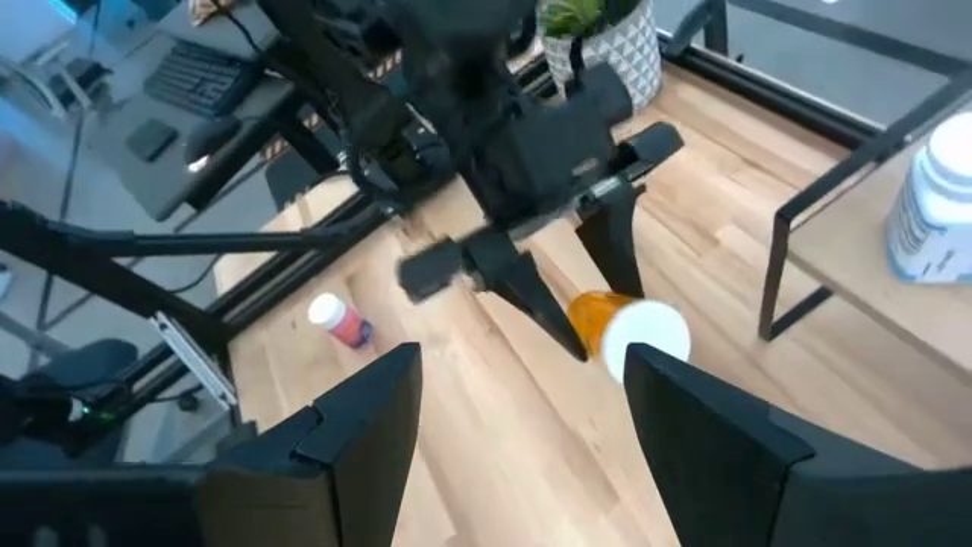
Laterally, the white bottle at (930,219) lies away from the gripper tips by 0.21 m right.
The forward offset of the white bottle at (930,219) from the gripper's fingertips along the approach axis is 0.14 m.
